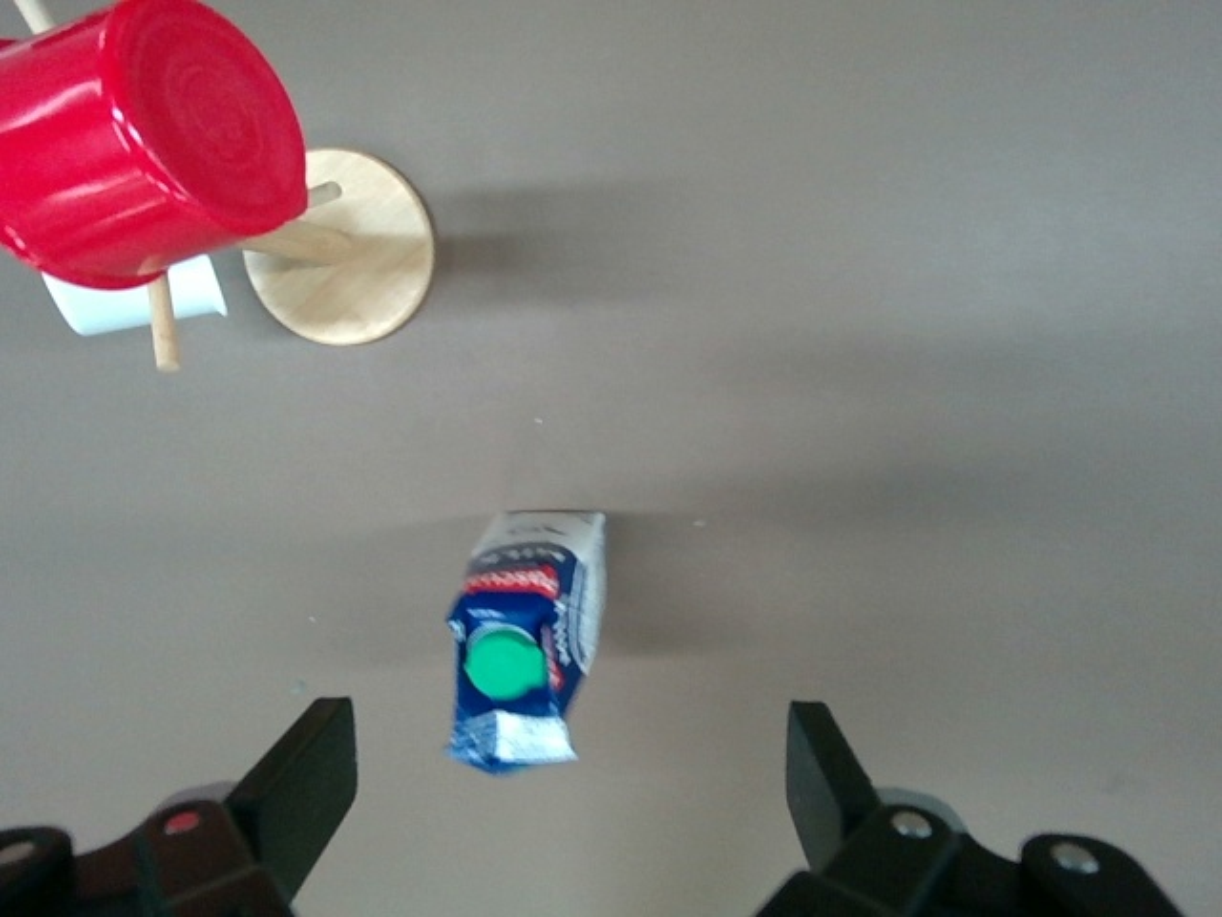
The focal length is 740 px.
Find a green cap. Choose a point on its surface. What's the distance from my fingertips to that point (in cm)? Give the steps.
Where the fingertips would meet: at (570, 746), depth ≈ 16.4 cm
Green cap: at (506, 663), depth ≈ 34.1 cm
Ahead = object depth − fingertip depth = 34.1 − 16.4 = 17.7 cm
Right of the fingertips ≈ -4.0 cm
Down from the fingertips ≈ 2.9 cm
Distance = √(ahead² + right² + down²) = √(17.7² + (-4.0)² + 2.9²) = 18.4 cm
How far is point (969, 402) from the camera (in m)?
0.503
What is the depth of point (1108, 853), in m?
0.096
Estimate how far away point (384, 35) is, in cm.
46.5
